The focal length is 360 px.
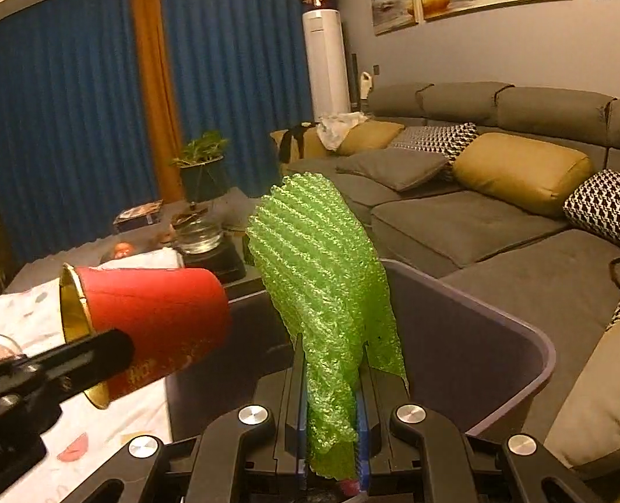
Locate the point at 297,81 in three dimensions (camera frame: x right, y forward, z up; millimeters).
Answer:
(-137, 3258, 1668)

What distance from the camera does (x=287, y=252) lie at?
0.132 meters

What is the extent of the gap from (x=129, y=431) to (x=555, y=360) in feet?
1.062

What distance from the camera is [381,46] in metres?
2.681

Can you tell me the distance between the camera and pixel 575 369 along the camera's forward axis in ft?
1.621

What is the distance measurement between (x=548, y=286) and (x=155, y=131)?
3181 millimetres

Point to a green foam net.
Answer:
[326,286]

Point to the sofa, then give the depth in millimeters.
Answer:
[495,222], 1208 millimeters

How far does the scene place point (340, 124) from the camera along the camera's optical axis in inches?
101.77

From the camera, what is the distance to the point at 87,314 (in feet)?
0.423

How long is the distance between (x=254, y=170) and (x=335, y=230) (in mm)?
3395

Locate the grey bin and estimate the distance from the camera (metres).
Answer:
(518, 339), 0.209 metres

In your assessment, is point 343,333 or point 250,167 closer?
point 343,333

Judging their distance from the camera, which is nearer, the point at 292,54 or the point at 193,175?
the point at 193,175

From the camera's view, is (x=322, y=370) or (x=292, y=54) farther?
(x=292, y=54)

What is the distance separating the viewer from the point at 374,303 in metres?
0.114

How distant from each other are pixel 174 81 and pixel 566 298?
10.778ft

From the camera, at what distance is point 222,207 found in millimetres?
1704

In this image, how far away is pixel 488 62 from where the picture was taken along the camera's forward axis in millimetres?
1753

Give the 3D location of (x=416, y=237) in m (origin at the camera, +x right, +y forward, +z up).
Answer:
(0.384, 1.268, 0.053)
